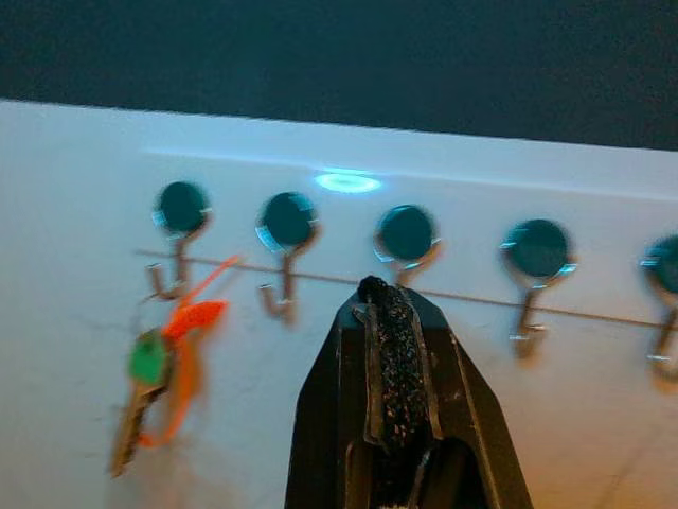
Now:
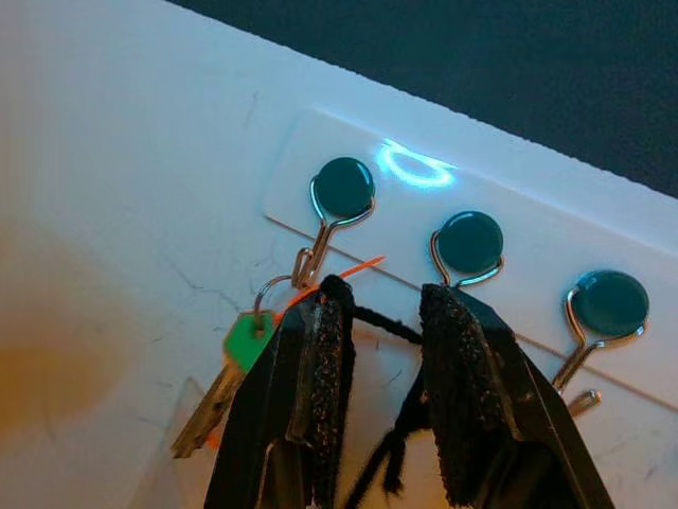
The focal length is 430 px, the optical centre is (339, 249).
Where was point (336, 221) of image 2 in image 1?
[185, 237]
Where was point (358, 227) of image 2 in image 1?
[203, 236]
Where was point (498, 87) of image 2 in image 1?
[280, 90]
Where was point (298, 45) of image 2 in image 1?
[121, 106]
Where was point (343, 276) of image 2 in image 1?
[210, 280]
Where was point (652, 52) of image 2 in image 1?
[379, 30]
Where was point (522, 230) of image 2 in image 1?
[330, 196]
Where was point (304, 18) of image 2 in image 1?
[119, 83]
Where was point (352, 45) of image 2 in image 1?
[162, 93]
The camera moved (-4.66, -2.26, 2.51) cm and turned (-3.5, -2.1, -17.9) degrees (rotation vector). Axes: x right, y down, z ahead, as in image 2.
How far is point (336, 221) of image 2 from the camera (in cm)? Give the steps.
Match in image 1: (185, 237)
Lens distortion: small
Without the rotation = (185, 237) rotated by (3.5, 2.1, 17.9) degrees = (216, 167)
Disparity in x = 216 - 336 = -120 px
Pixels from centre = 216 - 339 = -123 px
Depth = (focal length * move right - pixels from centre * move ahead) / disparity = (430 * (-4.66) - (-123) * 2.51) / (-120) = (-2003.8 - (-308.73)) / (-120) = -1695.07 / (-120) = 14.1 cm
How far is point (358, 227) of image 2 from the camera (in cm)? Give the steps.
Match in image 1: (203, 236)
Lens distortion: small
Without the rotation = (203, 236) rotated by (3.5, 2.1, 17.9) degrees = (234, 172)
Disparity in x = 234 - 358 = -124 px
Pixels from centre = 234 - 339 = -105 px
Depth = (focal length * move right - pixels from centre * move ahead) / disparity = (430 * (-4.66) - (-105) * 2.51) / (-124) = (-2003.8 - (-263.55)) / (-124) = -1740.25 / (-124) = 14.0 cm
